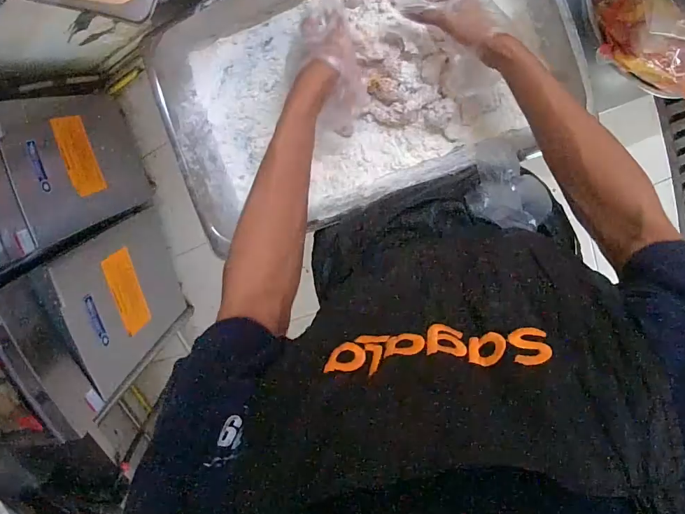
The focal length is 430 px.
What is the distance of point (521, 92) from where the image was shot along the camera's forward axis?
1.277ft

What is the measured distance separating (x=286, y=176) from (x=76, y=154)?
0.984m

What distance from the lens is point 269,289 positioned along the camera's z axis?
40.9cm

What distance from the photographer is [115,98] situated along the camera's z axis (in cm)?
141.6

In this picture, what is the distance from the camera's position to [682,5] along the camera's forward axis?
0.879ft

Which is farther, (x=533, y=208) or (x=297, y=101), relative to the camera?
(x=297, y=101)

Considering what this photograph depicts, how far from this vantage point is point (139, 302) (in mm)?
1189

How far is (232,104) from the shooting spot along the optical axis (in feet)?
1.923

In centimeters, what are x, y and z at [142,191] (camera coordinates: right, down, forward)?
(-68.3, -20.3, 133.6)

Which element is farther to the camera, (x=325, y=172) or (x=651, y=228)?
(x=325, y=172)

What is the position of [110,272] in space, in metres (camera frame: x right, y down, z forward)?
(-0.648, 0.056, 1.071)

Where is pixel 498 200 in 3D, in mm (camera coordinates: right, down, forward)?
(135, -48, 355)

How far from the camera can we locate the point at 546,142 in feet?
1.258

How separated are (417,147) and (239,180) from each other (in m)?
0.265

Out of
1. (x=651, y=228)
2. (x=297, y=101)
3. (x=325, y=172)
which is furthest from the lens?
(x=325, y=172)

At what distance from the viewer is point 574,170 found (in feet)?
1.177

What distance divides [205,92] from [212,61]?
4.7 centimetres

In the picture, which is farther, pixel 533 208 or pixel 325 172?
pixel 325 172

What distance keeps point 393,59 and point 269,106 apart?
190 mm

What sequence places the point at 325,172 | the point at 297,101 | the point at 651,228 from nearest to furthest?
the point at 651,228 → the point at 297,101 → the point at 325,172

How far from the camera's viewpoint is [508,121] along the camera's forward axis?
549 millimetres

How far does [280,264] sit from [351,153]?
0.234m

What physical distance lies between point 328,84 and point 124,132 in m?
1.216
